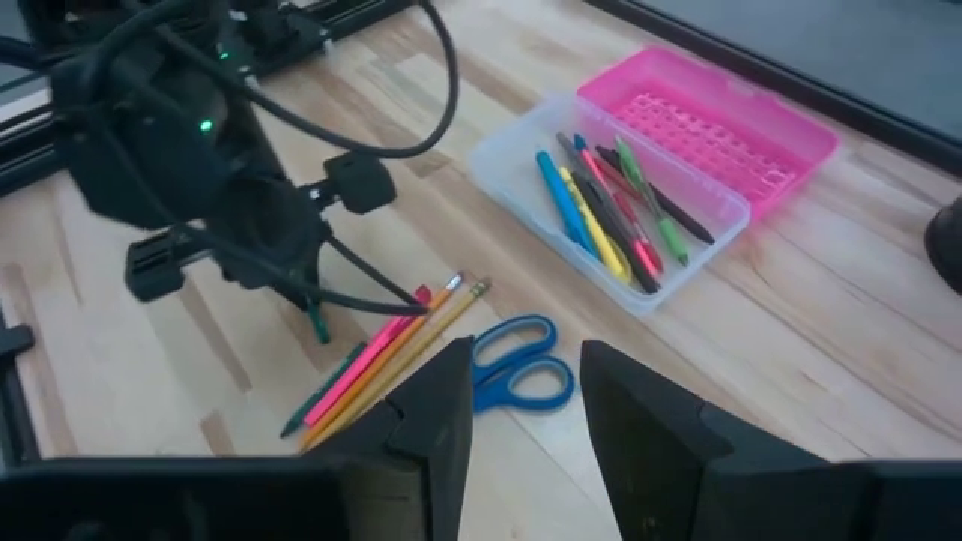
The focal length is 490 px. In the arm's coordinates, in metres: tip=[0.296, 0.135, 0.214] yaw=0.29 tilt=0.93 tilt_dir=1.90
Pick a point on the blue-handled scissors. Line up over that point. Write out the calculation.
Blue-handled scissors: pixel (496, 376)
Where the gripper would land: (518, 505)
Offset right in the picture ≈ -0.012 m
Offset up in the picture ≈ 0.085 m
Picture right, in the arm's axes = (cos(yaw), sin(yaw)) = (cos(0.29), sin(0.29)) = (0.958, 0.286)
Picture up, in the arm's axes = (-sin(yaw), cos(yaw)) = (-0.286, 0.958)
Move = offset right · picture right + offset up · picture up = -0.012 · (0.958, 0.286) + 0.085 · (-0.286, 0.958) = (-0.036, 0.078) m
Goal = tip + move = (0.296, 0.135) + (-0.036, 0.078) = (0.260, 0.213) m
Distance to move = √((-0.036)² + 0.078²) = 0.086 m
Lined up before the move (within 0.02 m)? 0.086 ≥ 0.02, so no
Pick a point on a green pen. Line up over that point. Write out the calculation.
Green pen: pixel (629, 164)
Where the gripper would land: (518, 505)
Offset right in the picture ≈ 0.108 m
Offset up in the picture ≈ 0.275 m
Picture right, in the arm's axes = (cos(yaw), sin(yaw)) = (cos(0.29), sin(0.29)) = (0.958, 0.286)
Picture up, in the arm's axes = (-sin(yaw), cos(yaw)) = (-0.286, 0.958)
Move = offset right · picture right + offset up · picture up = 0.108 · (0.958, 0.286) + 0.275 · (-0.286, 0.958) = (0.025, 0.294) m
Goal = tip + move = (0.296, 0.135) + (0.025, 0.294) = (0.321, 0.429) m
Distance to move = √(0.025² + 0.294²) = 0.295 m
Lined up before the move (within 0.02 m)? 0.295 ≥ 0.02, so no
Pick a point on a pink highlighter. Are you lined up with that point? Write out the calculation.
Pink highlighter: pixel (399, 322)
Where the gripper would land: (518, 505)
Offset right in the picture ≈ -0.088 m
Offset up in the picture ≈ 0.131 m
Picture right, in the arm's axes = (cos(yaw), sin(yaw)) = (cos(0.29), sin(0.29)) = (0.958, 0.286)
Picture up, in the arm's axes = (-sin(yaw), cos(yaw)) = (-0.286, 0.958)
Move = offset right · picture right + offset up · picture up = -0.088 · (0.958, 0.286) + 0.131 · (-0.286, 0.958) = (-0.122, 0.100) m
Goal = tip + move = (0.296, 0.135) + (-0.122, 0.100) = (0.174, 0.235) m
Distance to move = √((-0.122)² + 0.100²) = 0.158 m
Lined up (within 0.02 m)? 0.158 ≥ 0.02, so no
